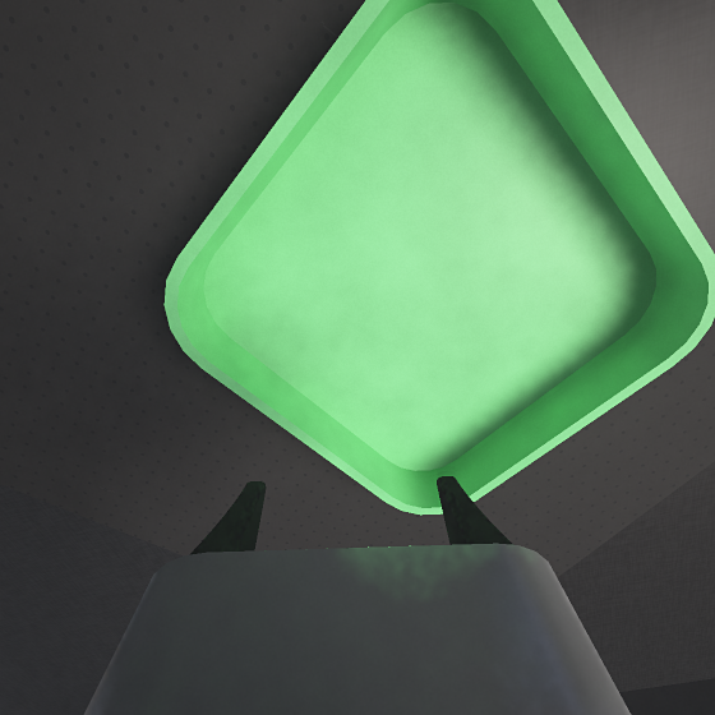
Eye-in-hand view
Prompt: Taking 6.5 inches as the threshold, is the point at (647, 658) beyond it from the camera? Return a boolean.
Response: true

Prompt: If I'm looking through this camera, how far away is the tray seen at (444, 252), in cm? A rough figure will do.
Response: Maybe 20 centimetres.

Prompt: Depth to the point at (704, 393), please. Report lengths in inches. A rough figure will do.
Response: It's about 9 inches away.

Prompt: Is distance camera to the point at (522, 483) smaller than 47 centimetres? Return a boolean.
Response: true

